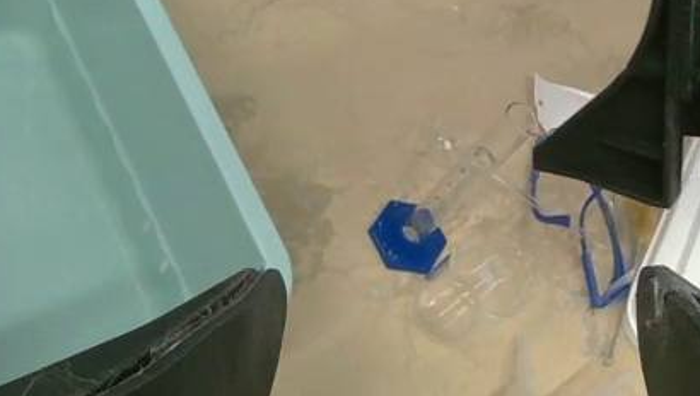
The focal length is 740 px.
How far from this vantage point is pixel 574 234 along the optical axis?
0.576m

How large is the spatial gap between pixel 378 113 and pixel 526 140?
13.2 centimetres

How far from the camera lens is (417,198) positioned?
544 mm

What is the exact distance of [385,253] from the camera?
0.514 metres

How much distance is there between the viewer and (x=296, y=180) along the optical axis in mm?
521

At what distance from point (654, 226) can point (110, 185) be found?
42.5 cm

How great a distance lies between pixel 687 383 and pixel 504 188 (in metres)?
0.477

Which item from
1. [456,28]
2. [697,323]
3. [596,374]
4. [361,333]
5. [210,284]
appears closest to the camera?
[697,323]

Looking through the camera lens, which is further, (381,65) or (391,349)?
(381,65)

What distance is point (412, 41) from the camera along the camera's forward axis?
0.613 m

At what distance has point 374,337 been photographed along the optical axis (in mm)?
487

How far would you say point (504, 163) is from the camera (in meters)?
0.587

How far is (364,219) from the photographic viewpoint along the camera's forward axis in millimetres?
523

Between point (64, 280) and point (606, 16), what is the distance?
1.807ft

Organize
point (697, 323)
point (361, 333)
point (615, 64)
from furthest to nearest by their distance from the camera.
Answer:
point (615, 64) > point (361, 333) > point (697, 323)

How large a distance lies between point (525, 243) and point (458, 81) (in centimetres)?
15.0

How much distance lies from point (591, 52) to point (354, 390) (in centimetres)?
40.9

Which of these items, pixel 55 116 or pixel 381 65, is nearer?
pixel 55 116

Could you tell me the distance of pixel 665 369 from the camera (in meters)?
0.119

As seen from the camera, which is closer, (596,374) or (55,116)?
(55,116)

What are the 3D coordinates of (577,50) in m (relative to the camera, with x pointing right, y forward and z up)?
(0.219, 0.678, 0.143)

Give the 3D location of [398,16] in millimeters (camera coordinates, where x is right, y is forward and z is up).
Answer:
(42, 622, 154)

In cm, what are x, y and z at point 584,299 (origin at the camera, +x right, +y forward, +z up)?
(18.1, 55.1, -7.9)
